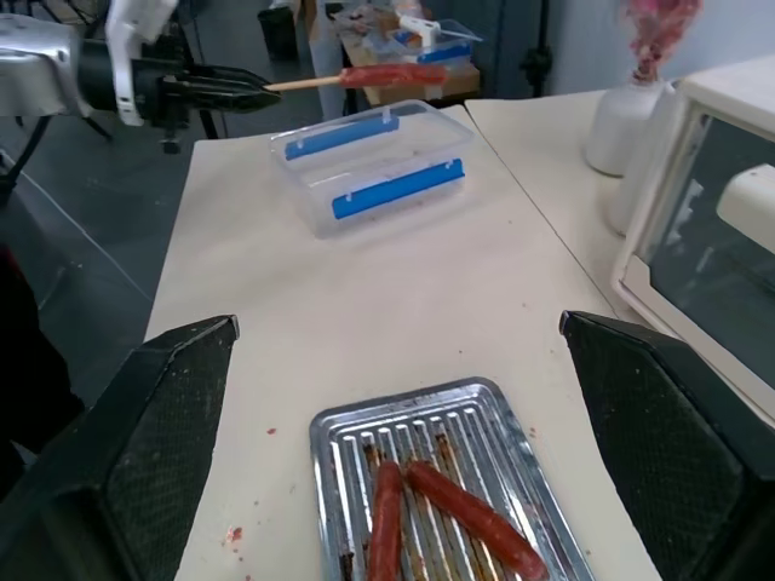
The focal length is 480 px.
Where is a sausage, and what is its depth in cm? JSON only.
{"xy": [486, 525], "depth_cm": 25.9}
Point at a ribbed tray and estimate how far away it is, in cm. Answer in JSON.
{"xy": [458, 424], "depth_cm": 31.9}
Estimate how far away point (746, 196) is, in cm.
23.9
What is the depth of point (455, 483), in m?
0.290
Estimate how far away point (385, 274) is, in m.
0.447
